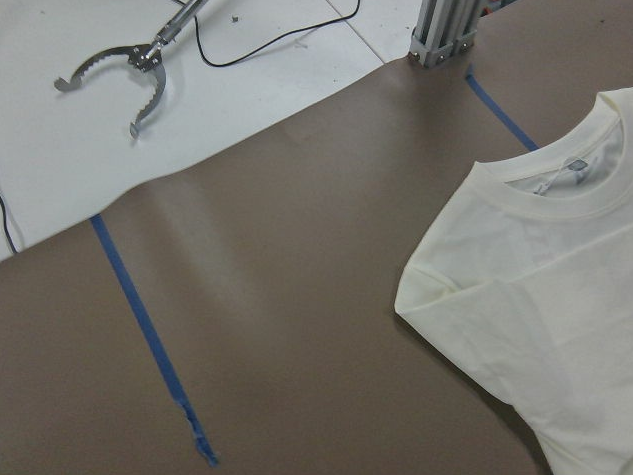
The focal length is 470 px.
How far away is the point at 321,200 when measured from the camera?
44.4 centimetres

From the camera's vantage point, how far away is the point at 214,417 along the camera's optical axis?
1.203ft

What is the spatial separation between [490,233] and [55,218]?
49.1cm

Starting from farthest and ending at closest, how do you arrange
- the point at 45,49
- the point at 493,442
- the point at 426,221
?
the point at 45,49 > the point at 426,221 > the point at 493,442

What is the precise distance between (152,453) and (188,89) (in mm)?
464

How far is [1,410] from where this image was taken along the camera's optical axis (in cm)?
37.1

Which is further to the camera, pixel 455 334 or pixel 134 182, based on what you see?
pixel 134 182

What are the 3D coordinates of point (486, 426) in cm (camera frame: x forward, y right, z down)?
(36.0, 13.2, 14.7)

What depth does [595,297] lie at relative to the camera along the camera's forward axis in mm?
399

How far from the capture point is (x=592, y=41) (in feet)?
1.700

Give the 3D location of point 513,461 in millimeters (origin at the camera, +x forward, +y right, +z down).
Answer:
(349, 149, 169)

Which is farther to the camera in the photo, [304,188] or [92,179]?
[92,179]

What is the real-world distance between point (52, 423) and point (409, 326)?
0.977ft

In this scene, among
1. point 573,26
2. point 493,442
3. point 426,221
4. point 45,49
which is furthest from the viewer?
point 45,49

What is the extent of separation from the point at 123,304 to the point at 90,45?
0.455m

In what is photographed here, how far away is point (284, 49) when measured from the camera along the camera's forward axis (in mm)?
662

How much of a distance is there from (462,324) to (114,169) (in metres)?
0.452

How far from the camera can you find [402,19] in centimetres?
68.2

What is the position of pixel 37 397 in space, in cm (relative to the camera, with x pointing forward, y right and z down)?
(37.5, -22.6, 13.0)

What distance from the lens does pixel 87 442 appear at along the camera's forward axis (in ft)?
1.182

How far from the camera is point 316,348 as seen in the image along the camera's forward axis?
388 millimetres

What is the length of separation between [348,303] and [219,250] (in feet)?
0.416

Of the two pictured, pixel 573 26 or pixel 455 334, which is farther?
pixel 573 26
